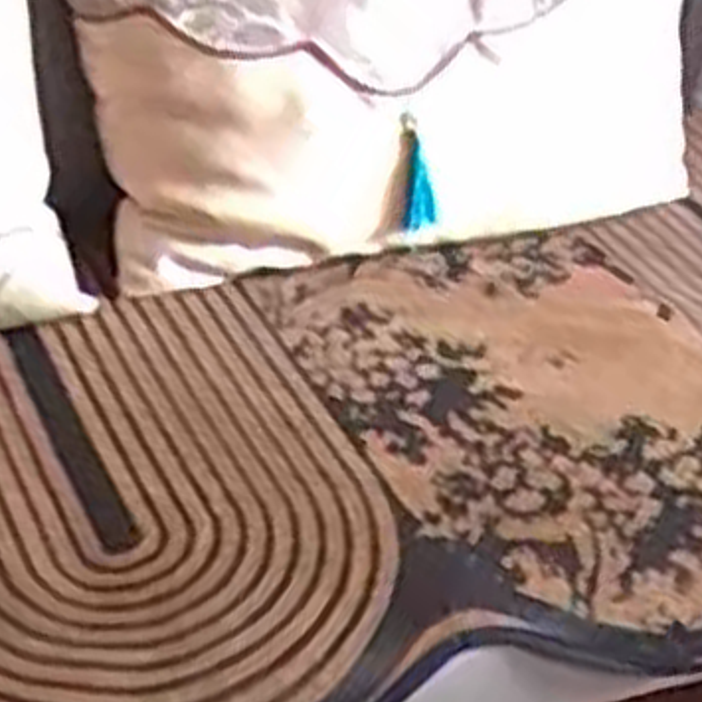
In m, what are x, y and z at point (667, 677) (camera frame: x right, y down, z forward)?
(0.204, 0.210, 0.961)

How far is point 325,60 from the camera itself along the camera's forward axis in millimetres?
1191

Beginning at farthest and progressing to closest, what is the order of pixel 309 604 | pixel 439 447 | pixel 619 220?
pixel 619 220, pixel 439 447, pixel 309 604

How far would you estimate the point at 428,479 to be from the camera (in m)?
1.031

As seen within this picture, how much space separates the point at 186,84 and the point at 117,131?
0.066 m

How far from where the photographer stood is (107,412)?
108.7 centimetres

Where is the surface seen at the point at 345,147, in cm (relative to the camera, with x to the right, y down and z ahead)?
(-0.5, -15.9, 121.1)

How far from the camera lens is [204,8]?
1.162 metres

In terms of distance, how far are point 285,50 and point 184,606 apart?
47.0cm

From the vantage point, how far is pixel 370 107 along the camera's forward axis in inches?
47.43

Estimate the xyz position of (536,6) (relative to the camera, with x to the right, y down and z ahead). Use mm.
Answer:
(148, -272, 1234)

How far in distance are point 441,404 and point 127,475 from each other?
23.5 cm

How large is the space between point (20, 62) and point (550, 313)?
443mm

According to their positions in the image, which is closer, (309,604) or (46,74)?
(309,604)

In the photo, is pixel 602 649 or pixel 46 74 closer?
pixel 602 649

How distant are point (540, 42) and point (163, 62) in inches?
12.18

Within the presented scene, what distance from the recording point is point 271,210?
121.5 centimetres

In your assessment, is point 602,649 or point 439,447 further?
point 439,447

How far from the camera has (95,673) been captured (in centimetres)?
87.2

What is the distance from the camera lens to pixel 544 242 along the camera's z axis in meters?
1.304

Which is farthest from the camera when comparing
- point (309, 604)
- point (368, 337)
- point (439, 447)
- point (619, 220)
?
point (619, 220)

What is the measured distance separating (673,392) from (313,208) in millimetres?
319

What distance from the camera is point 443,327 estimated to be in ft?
3.896
